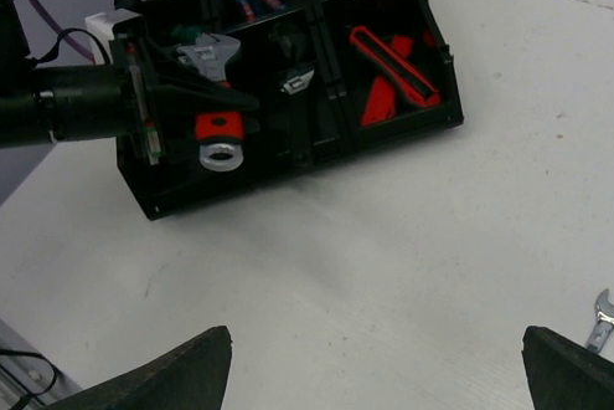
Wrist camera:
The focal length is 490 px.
If the camera swivels sideways, in which direction, left or right, is the black divided tray seen at [443, 109] lost before it is ever centred? left
If the photo were rotated a quarter turn clockwise, would the black divided tray seen at [443, 109] end up nearer the top or bottom? bottom
